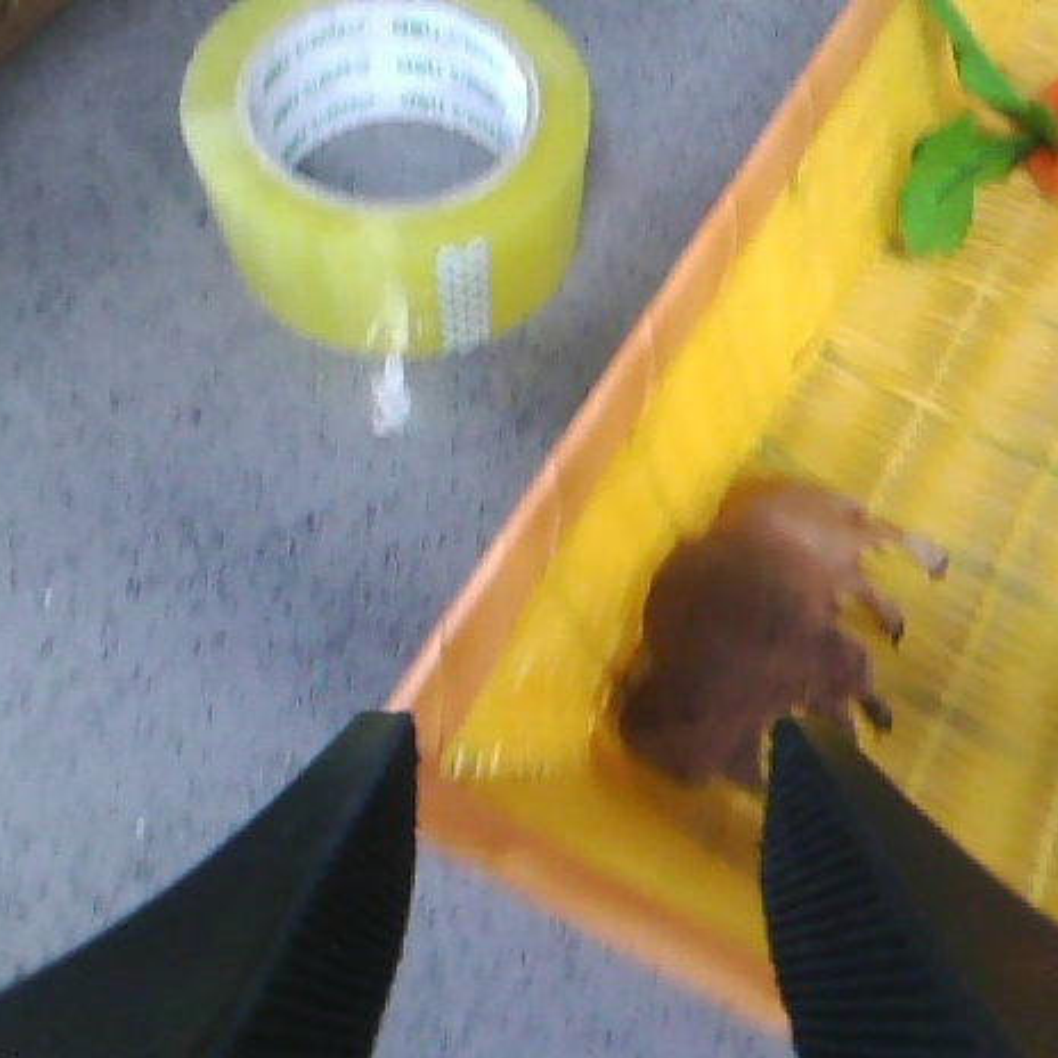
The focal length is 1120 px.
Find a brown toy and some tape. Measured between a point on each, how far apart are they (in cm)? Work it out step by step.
Brown toy: pixel (746, 648), depth ≈ 24.9 cm
Tape: pixel (443, 272), depth ≈ 30.3 cm
Gap across the image ≈ 12.1 cm
Depth gap = 30.3 - 24.9 = 5.4 cm
Distance = sqrt(gap across the image^2 + depth gap^2) = sqrt(12.1^2 + 5.4^2) = 13.3 cm
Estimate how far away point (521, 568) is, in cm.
21.9
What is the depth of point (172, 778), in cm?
27.3
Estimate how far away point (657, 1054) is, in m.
0.254
